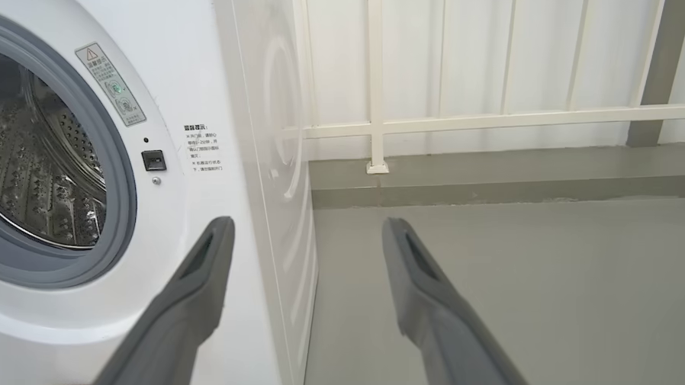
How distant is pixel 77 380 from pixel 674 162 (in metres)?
1.68

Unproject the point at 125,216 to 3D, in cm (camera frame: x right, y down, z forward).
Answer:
(-24.5, 2.7, 39.5)

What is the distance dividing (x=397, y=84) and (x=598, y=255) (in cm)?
75.5

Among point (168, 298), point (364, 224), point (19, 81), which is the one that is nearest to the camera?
point (168, 298)

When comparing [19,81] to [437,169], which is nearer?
[19,81]

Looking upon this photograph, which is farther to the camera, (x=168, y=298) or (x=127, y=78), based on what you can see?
(x=127, y=78)

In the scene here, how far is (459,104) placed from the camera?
132.7cm

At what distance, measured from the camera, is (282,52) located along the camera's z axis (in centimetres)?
53.5

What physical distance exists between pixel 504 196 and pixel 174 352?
130.5cm

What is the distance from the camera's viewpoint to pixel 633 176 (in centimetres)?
122.5

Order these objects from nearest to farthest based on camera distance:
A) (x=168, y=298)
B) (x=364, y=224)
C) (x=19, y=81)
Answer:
(x=168, y=298), (x=19, y=81), (x=364, y=224)

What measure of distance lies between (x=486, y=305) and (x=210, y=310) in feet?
2.81

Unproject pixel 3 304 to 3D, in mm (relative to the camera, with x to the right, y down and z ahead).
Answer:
(-476, 158, 460)

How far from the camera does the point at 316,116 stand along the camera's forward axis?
51.87 inches

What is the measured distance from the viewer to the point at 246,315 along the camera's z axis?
1.400 feet

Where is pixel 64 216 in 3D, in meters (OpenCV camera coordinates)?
(-0.553, 0.049, 0.679)

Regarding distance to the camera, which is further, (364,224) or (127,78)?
(364,224)

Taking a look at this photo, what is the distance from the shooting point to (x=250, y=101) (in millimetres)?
371

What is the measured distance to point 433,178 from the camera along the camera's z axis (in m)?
1.30

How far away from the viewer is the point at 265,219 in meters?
0.42

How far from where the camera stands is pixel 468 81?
1298 mm

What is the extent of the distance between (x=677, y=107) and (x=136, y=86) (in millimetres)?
1580

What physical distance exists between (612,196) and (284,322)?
1179 mm
